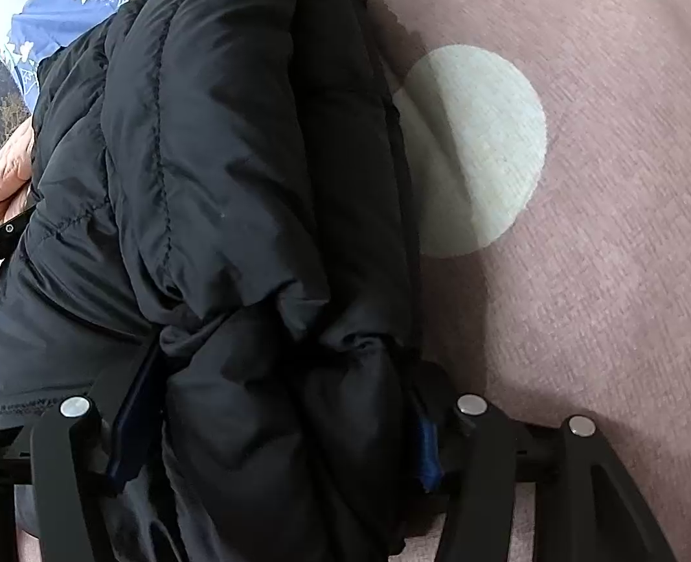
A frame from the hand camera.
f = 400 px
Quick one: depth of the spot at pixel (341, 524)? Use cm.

about 8.0 cm

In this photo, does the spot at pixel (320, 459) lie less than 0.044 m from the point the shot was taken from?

no

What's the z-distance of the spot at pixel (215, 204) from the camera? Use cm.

about 9.1 cm

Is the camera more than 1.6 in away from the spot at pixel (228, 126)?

yes

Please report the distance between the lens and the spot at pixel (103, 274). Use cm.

about 11.8 cm

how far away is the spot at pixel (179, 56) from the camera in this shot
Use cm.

about 9.5 cm

